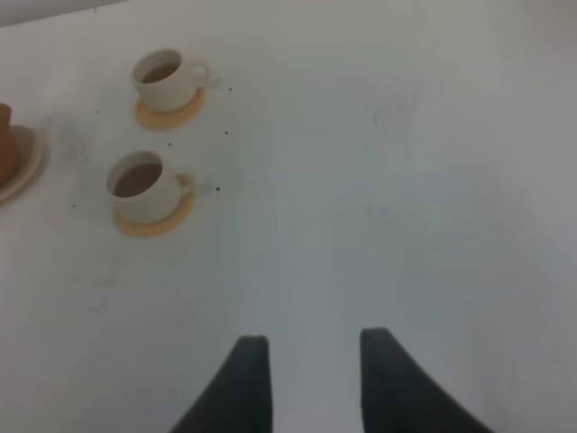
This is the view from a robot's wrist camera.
the depth at the teacups at (141, 186)? (in cm)
=> Roughly 49.7 cm.
Can you tell how far pixel (362, 69) is from the camera? (in cm)
=> Roughly 56.7 cm.
Distance of the teacups at (141, 186) relative to pixel (166, 189)? (in cm)
=> Roughly 4.6 cm.
Straight-line distance, pixel (362, 69) to pixel (447, 87)? (in cm)
=> Roughly 9.1 cm.
